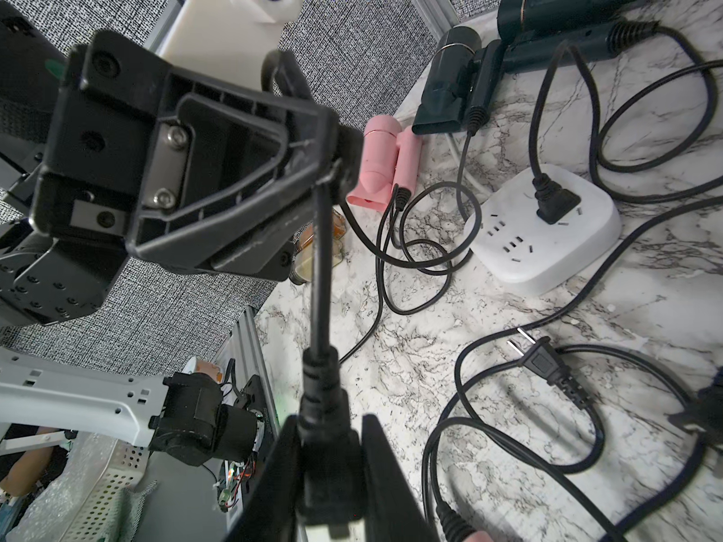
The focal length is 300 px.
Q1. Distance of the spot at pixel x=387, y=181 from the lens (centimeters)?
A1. about 47.2 cm

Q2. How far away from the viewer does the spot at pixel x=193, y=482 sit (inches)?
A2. about 21.0 in

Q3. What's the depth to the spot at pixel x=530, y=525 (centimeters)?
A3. about 21.5 cm

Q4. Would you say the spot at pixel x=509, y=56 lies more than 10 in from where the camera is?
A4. yes

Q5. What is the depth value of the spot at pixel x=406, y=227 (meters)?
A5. about 0.441 m

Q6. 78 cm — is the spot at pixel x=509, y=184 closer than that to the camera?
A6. yes

